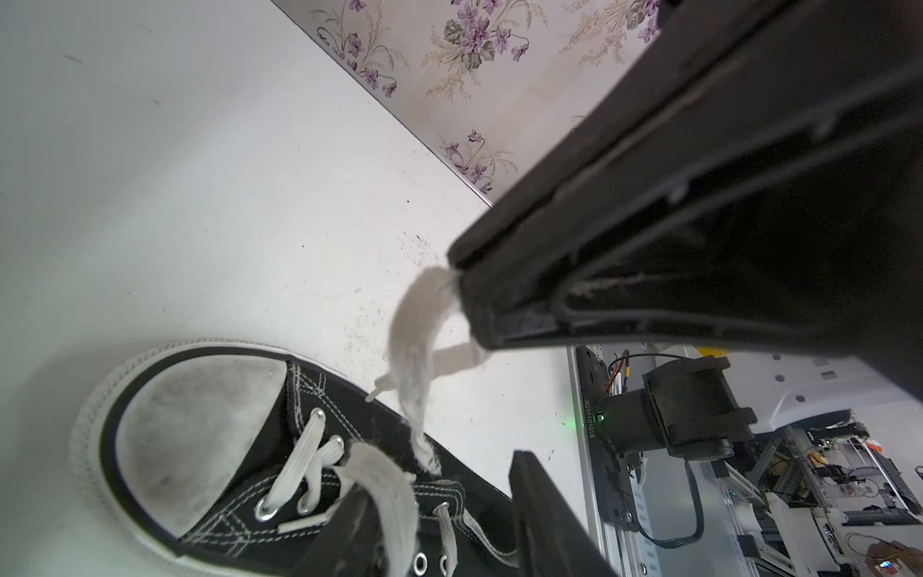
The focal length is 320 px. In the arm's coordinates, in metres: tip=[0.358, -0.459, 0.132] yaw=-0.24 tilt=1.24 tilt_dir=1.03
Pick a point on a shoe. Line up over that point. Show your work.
Shoe: pixel (200, 424)
Going straight down, the gripper lands at: (338, 495)
Offset right in the image ~ -0.059 m
Offset up in the image ~ 0.018 m
Image right, in the arm's axes = (cos(yaw), sin(yaw)) = (cos(-0.24), sin(-0.24)) = (0.971, -0.238)
Image up, in the arm's axes = (-sin(yaw), cos(yaw)) = (0.238, 0.971)
Move = offset right * image right + offset up * image up = -0.059 * (0.971, -0.238) + 0.018 * (0.238, 0.971) = (-0.053, 0.032) m
Target = tip + move = (0.358, -0.459) + (-0.053, 0.032) = (0.305, -0.427) m
Length of the move = sqrt((-0.053)**2 + 0.032**2) = 0.062 m
Lined up already (within 0.02 m)? 0.062 >= 0.02, so no
